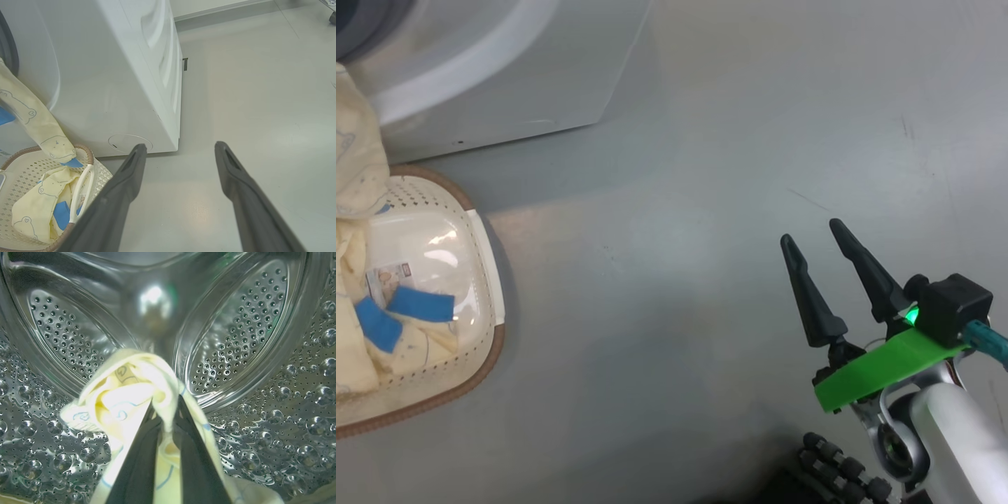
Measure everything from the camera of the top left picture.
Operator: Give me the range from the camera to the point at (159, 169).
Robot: Approx. 49 cm.
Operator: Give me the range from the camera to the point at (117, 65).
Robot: Approx. 24 cm.
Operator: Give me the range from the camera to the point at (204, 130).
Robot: Approx. 51 cm.
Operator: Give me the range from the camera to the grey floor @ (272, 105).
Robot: Approx. 49 cm.
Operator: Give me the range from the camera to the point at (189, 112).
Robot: Approx. 56 cm.
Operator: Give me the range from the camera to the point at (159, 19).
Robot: Approx. 40 cm.
